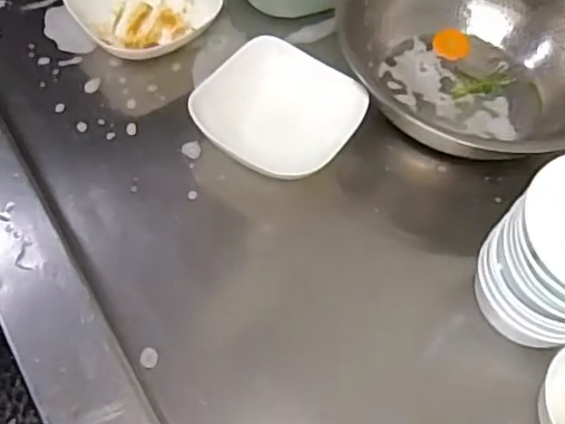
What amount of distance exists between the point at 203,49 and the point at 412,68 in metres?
0.236

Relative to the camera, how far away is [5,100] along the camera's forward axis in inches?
25.64

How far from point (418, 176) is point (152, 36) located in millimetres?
330

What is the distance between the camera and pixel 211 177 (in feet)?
2.108

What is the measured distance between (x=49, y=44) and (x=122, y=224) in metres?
0.241

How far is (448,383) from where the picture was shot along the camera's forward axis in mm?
592

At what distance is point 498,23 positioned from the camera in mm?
736

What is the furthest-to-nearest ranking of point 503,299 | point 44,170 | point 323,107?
point 323,107 → point 44,170 → point 503,299

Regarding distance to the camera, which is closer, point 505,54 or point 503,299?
point 503,299

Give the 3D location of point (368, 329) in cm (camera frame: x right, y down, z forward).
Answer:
(8.0, 10.9, 61.8)

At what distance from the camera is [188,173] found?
0.643 meters

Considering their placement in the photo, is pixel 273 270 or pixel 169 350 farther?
pixel 273 270

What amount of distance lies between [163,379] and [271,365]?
0.322 feet

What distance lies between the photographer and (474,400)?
0.583 meters

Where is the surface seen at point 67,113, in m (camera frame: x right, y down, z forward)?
(-0.220, -0.101, 0.659)

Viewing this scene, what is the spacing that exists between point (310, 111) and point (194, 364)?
0.283 meters

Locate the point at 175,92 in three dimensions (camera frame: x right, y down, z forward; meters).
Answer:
(-0.114, -0.128, 0.688)

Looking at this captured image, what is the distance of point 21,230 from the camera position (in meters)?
0.562

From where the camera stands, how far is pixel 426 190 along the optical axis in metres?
0.671

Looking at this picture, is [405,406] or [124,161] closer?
[405,406]

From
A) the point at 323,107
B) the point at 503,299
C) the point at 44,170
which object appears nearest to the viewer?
the point at 503,299

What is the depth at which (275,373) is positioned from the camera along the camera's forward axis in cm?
57.9

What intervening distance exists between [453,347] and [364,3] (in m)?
0.363
